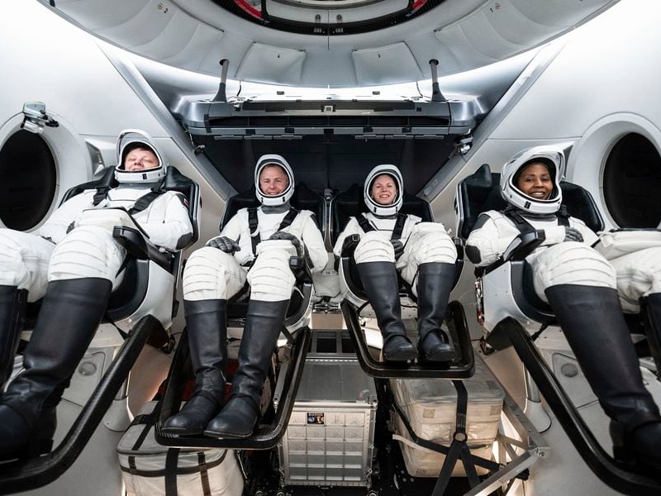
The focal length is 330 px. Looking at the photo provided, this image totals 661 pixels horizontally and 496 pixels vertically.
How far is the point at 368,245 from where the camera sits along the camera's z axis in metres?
1.64

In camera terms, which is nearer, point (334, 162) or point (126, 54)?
point (126, 54)

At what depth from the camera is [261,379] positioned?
4.43 ft

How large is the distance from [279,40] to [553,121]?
6.57ft

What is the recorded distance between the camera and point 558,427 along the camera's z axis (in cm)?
193

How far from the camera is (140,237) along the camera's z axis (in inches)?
53.6

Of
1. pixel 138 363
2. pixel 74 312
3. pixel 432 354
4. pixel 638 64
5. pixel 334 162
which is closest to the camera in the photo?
pixel 74 312

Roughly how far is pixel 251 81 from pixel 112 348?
2219 mm

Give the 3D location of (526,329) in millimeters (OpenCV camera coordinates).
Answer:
(868, 361, 1488)

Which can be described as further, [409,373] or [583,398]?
[583,398]

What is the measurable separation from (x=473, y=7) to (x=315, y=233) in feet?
5.25

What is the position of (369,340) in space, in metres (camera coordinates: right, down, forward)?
(0.30, 0.71, 2.58)

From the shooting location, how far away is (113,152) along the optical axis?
92.8 inches

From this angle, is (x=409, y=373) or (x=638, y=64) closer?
(x=409, y=373)

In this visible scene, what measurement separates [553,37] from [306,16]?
1590 millimetres

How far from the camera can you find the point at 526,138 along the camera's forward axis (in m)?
2.54

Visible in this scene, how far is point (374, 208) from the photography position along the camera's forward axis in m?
2.20

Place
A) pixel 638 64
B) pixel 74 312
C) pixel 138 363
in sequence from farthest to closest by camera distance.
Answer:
1. pixel 138 363
2. pixel 638 64
3. pixel 74 312

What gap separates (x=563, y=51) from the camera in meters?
2.31

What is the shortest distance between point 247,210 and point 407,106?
138 centimetres

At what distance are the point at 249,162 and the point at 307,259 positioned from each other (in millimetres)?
1747

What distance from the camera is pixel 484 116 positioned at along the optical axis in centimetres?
274

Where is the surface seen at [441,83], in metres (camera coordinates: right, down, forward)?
(0.93, -1.39, 2.81)
